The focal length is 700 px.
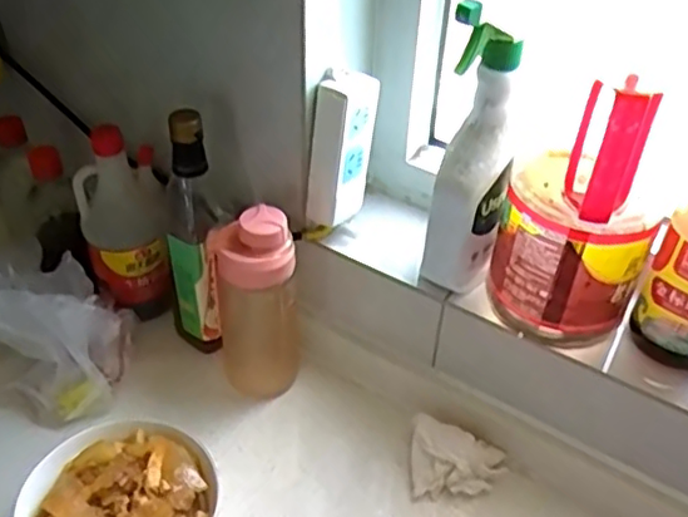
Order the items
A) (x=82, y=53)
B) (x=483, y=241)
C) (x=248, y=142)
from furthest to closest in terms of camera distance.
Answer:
(x=82, y=53) → (x=248, y=142) → (x=483, y=241)

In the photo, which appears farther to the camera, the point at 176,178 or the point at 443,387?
the point at 443,387

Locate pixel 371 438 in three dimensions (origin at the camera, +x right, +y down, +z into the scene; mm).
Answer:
(26, 172, 676)

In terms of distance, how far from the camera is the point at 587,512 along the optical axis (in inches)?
24.42

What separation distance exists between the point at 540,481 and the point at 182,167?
42.5 centimetres

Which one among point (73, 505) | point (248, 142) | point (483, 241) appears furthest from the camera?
point (248, 142)

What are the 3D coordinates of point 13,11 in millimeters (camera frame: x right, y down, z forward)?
(-327, -243, 681)

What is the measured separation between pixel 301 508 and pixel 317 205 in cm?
26.9

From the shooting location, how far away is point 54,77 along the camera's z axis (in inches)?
31.03

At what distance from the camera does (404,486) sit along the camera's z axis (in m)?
0.638

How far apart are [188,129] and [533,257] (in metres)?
0.301

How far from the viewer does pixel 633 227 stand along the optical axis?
50.2 centimetres

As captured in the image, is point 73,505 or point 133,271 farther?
point 133,271

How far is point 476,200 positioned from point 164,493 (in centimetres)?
33.0

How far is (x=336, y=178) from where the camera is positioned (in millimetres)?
615

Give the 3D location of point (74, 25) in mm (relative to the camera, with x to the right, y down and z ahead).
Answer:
(-298, -257, 765)

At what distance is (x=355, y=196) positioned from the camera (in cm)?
65.5

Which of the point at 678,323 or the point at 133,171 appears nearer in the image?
the point at 678,323

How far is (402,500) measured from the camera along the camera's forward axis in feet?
2.054

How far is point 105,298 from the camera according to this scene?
73.9cm

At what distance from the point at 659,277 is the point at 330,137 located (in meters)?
0.279

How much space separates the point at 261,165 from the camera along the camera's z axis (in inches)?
25.89

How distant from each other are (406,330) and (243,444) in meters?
0.202
